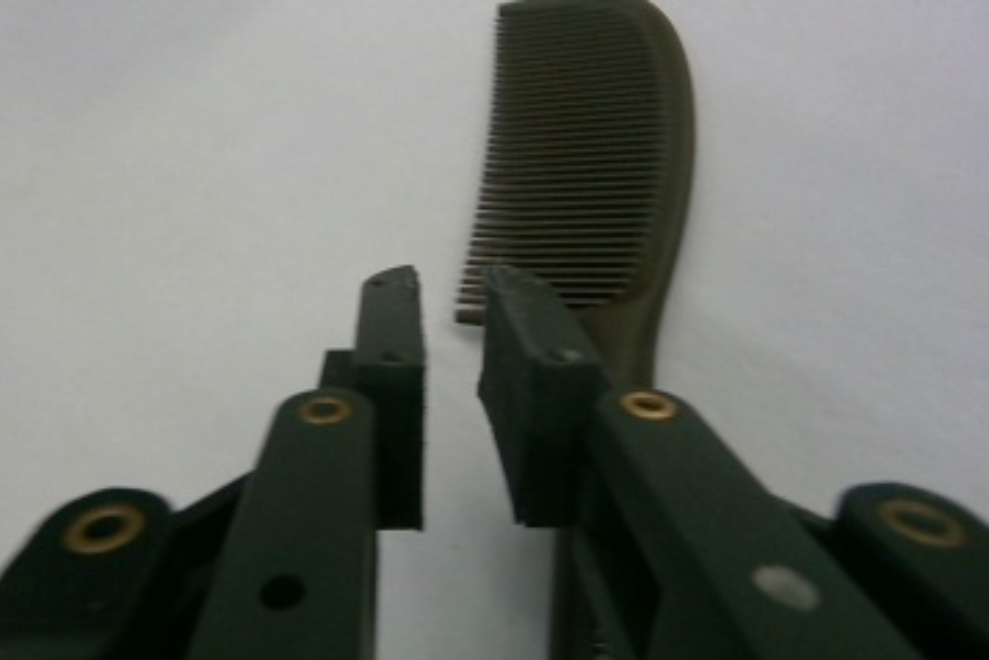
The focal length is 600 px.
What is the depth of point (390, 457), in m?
0.081
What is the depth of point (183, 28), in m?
0.214
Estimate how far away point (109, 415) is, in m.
0.164
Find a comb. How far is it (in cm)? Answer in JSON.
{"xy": [589, 153], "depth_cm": 15.6}
